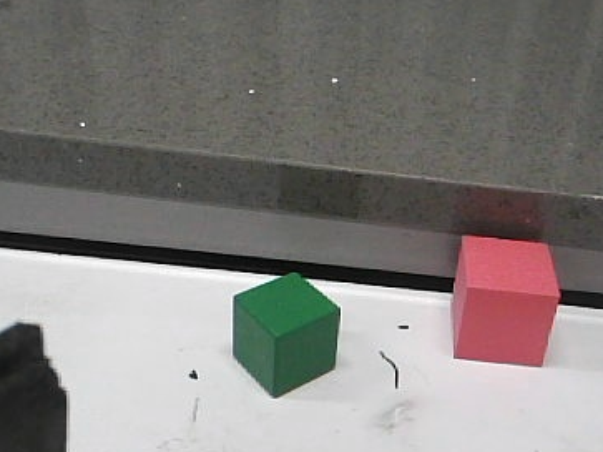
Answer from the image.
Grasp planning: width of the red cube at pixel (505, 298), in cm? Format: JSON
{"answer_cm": 6.6}

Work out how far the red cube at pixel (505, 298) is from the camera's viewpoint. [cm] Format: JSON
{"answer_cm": 50.9}

